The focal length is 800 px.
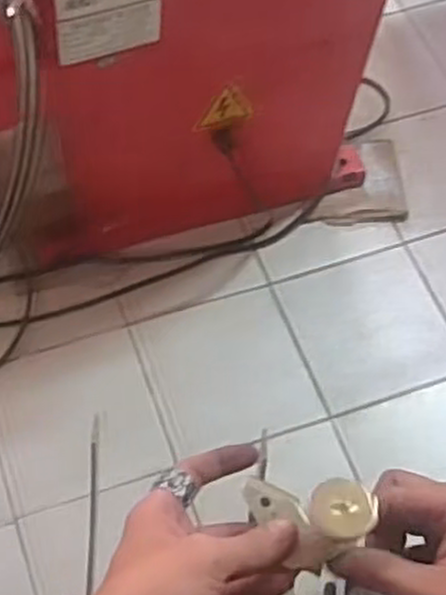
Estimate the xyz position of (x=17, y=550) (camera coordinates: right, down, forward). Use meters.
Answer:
(-0.245, 0.302, 0.910)

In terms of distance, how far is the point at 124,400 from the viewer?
100.5 centimetres

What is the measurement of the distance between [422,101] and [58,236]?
2.202ft

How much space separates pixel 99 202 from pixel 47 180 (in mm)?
79

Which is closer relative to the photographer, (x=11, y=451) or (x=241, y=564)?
(x=241, y=564)

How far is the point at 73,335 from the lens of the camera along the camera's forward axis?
1054 mm

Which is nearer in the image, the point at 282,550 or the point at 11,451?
the point at 282,550

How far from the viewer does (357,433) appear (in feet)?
3.328

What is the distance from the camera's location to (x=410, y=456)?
1.011m

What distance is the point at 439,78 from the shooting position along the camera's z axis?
55.05 inches

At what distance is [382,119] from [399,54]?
16.5cm

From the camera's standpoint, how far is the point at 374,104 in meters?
1.331

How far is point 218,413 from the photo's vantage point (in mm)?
1014

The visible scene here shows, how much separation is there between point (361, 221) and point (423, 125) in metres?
0.223

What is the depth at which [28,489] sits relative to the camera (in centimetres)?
94.4

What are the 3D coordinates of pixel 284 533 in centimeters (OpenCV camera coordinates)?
(3.1, 12.2, 40.6)

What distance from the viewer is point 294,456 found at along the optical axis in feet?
3.302

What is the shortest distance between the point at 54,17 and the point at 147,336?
0.459 metres

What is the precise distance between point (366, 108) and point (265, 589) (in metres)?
1.048

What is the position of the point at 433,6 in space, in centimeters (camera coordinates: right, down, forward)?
(35.6, -49.3, 144.3)
